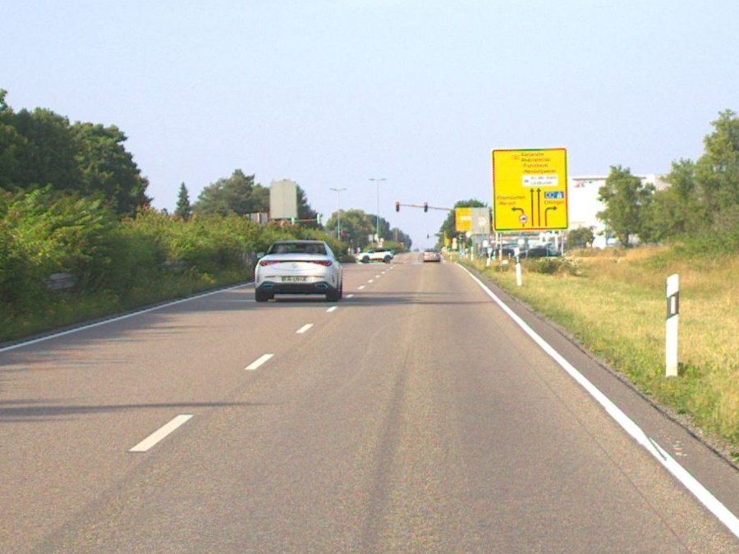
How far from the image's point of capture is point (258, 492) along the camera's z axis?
660 inches

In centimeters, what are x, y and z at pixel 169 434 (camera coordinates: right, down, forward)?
(-152, 119, 2141)

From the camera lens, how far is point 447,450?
783 inches

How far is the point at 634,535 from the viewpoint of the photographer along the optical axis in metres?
14.5

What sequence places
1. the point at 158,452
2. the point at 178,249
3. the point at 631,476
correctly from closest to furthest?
1. the point at 631,476
2. the point at 158,452
3. the point at 178,249

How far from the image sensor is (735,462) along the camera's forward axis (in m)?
19.2

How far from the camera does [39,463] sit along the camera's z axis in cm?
1872

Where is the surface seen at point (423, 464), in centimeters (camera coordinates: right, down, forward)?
(36, 125, 1880)

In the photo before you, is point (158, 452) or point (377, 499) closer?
point (377, 499)

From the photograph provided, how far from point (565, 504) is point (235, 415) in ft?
26.3

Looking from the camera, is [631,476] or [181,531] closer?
[181,531]

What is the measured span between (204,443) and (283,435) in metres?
1.14

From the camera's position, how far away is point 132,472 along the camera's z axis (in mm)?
18066

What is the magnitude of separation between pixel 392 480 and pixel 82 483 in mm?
1927

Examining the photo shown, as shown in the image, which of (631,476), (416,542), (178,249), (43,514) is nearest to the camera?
(416,542)

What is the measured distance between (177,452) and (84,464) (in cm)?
104

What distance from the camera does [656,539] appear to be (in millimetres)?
14224

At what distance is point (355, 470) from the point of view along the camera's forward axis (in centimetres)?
1826

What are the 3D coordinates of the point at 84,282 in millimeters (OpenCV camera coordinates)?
(-5293, 103, 52637)

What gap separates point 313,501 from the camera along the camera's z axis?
16110 millimetres

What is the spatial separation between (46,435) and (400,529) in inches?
281

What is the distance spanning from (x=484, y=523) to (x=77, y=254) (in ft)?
116
